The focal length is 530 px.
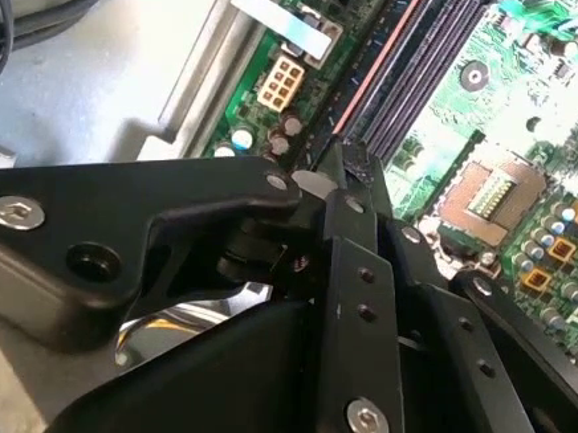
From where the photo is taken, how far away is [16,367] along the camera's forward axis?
0.214ft

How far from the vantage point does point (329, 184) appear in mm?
140

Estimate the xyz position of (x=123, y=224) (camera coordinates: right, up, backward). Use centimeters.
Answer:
(-2.4, -0.1, -8.0)

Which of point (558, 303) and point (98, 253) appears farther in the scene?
point (558, 303)

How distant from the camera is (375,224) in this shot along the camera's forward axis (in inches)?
4.84

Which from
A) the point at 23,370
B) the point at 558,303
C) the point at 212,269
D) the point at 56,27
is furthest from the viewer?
the point at 558,303

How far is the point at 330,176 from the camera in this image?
0.484 feet

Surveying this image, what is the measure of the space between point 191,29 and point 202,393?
173 millimetres

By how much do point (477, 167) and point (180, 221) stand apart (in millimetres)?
164

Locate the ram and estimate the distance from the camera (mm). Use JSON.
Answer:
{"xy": [395, 37], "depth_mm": 164}

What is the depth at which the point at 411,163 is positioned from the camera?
0.22 meters

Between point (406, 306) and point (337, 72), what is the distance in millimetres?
118

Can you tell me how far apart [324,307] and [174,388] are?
26 mm

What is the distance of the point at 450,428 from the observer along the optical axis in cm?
7.6

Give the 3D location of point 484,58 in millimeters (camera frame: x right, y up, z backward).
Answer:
(78, 63, -201)

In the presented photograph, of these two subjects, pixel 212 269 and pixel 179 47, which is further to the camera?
pixel 179 47

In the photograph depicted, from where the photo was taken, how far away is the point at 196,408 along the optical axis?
0.06 meters

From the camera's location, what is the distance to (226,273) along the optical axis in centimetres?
10.8
